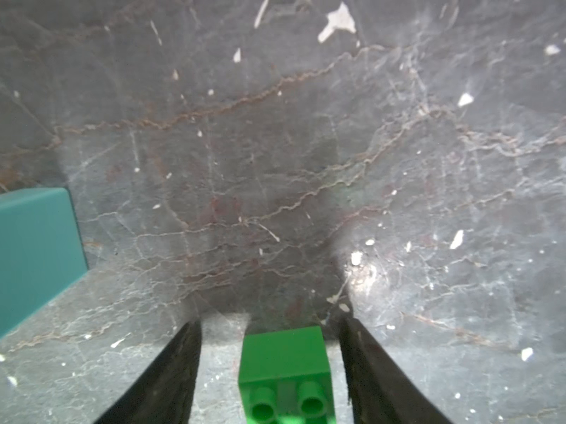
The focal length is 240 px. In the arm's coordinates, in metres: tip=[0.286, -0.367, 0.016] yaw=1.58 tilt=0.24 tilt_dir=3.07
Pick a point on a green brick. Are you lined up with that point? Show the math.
Green brick: pixel (284, 362)
Where the gripper would land: (271, 336)
Offset right in the picture ≈ 0.005 m
Offset up in the picture ≈ 0.002 m
Picture right, in the arm's axes = (cos(yaw), sin(yaw)) = (cos(1.58), sin(1.58)) = (-0.009, 1.000)
Picture up, in the arm's axes = (-sin(yaw), cos(yaw)) = (-1.000, -0.009)
Move = offset right × picture right + offset up × picture up = 0.005 × (-0.009, 1.000) + 0.002 × (-1.000, -0.009) = (-0.002, 0.005) m
New position = tip + move = (0.286, -0.367) + (-0.002, 0.005) = (0.284, -0.362) m
Length of the move = √((-0.002)² + 0.005²) = 0.005 m
Lined up (within 0.02 m)? 0.005 < 0.02, so yes
